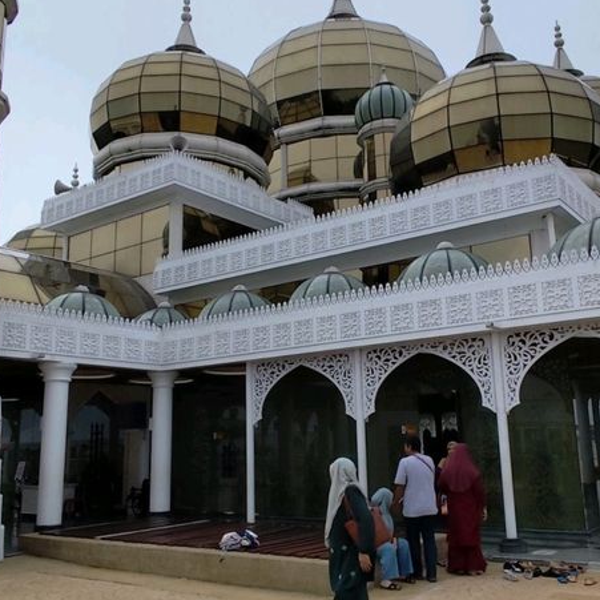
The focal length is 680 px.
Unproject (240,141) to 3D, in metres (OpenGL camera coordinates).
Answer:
(-2.07, 5.51, -23.72)

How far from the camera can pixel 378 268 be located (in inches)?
656

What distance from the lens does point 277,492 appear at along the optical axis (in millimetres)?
13779

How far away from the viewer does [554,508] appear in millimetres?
10601

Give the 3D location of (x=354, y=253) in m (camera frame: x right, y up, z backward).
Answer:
(1.32, 1.13, -16.36)

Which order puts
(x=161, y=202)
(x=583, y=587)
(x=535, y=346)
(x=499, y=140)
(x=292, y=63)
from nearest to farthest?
(x=583, y=587), (x=535, y=346), (x=499, y=140), (x=161, y=202), (x=292, y=63)

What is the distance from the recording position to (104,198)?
806 inches

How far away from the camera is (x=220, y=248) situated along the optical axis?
18185mm

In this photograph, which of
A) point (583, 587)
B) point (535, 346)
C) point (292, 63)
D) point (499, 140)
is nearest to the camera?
point (583, 587)

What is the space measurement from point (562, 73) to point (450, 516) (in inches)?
491

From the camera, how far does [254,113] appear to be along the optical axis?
2409 cm

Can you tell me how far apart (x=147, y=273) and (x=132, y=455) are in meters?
5.11

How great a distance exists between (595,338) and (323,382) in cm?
526

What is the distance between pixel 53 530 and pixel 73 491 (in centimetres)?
486

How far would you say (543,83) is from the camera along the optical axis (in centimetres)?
1616

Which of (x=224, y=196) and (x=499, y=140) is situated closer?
(x=499, y=140)

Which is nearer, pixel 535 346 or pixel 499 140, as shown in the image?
pixel 535 346

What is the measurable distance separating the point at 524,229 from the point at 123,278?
11.0 metres

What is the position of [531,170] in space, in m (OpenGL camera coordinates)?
(4.81, 2.68, -13.93)

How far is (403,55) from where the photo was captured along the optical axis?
30.5m

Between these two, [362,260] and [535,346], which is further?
[362,260]

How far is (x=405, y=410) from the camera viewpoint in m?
13.0

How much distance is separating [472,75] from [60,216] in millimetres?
12962
